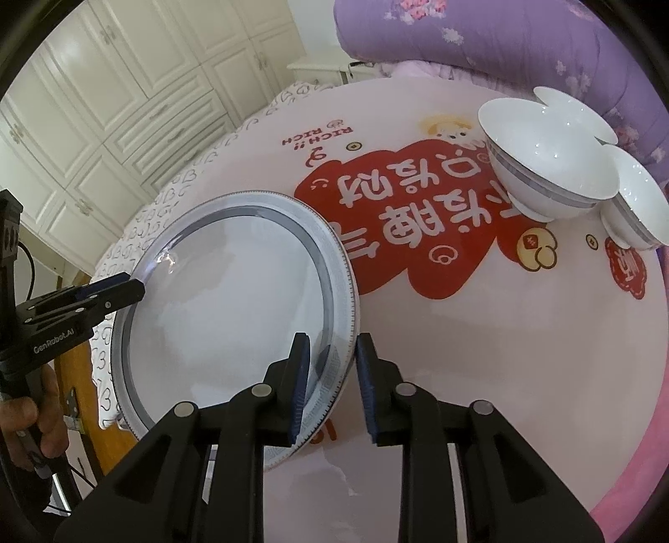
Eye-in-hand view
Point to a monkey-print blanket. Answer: no monkey-print blanket visible
Find the plate and give the pixel. Answer: [234, 301]
